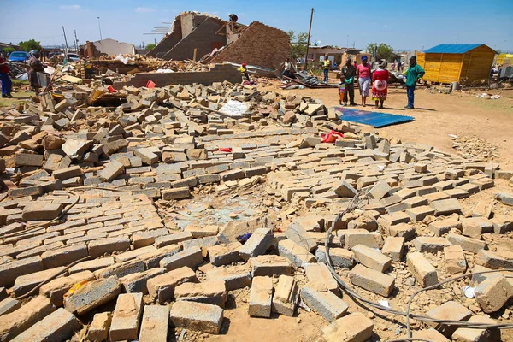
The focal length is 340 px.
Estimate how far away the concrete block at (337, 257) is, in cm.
324.8
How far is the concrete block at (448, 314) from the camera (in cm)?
255.7
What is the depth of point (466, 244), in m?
3.408
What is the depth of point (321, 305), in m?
2.658
